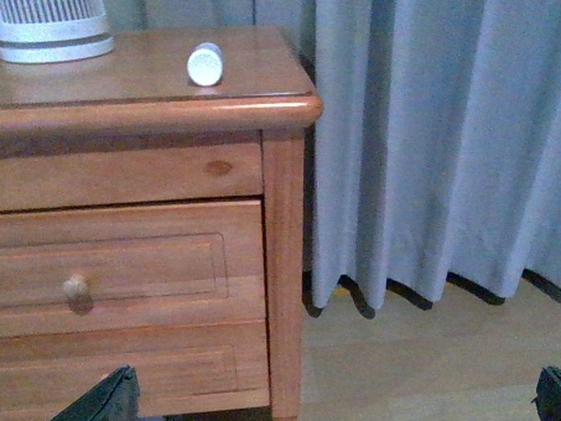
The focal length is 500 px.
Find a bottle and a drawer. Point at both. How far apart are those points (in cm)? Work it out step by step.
Bottle: at (204, 65), depth ≈ 43.2 cm
Drawer: at (78, 275), depth ≈ 50.6 cm
Difference across the image ≈ 23.5 cm
Depth difference = 50.6 − 43.2 = 7.4 cm
Distance = √(difference across the image² + depth difference²) = √(23.5² + 7.4²) = 24.6 cm
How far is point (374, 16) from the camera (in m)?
0.72
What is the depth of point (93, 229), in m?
0.48
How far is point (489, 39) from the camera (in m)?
0.71
